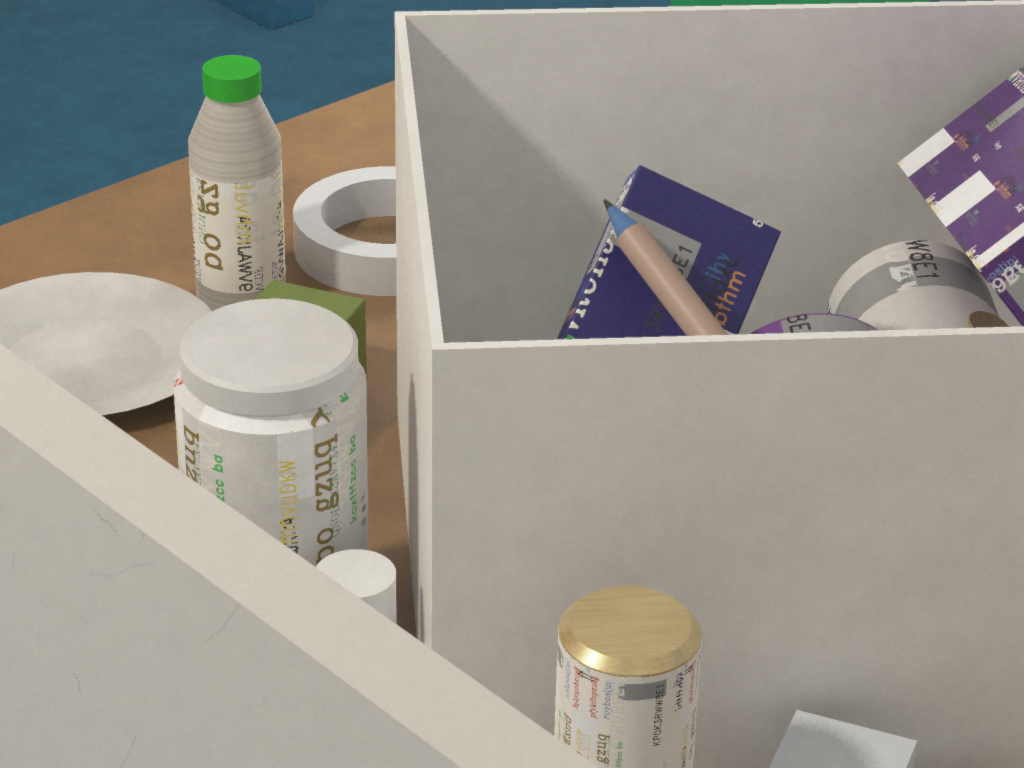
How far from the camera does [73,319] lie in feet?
4.58

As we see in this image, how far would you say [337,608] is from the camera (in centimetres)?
55.1

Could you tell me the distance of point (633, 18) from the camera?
1224 millimetres

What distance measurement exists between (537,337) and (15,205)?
1.99 metres

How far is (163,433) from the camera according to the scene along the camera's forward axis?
1314 mm

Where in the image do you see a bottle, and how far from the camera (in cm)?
(235, 186), 136.8 cm

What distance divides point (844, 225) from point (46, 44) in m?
2.45

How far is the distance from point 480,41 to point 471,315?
5.83 inches

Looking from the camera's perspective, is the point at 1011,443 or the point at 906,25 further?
the point at 906,25

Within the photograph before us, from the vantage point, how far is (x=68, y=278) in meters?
1.41

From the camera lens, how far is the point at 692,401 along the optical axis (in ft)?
3.23

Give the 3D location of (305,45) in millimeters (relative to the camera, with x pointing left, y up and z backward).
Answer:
(282, 462, -3593)

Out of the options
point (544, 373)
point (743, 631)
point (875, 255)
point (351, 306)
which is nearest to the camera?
point (544, 373)

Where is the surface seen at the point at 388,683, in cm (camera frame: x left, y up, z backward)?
(2.5, -6.0, -53.0)

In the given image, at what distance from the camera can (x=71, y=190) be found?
322.7cm

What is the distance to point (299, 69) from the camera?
11.577ft

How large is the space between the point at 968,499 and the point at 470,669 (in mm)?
207

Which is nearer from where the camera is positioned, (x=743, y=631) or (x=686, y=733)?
(x=686, y=733)
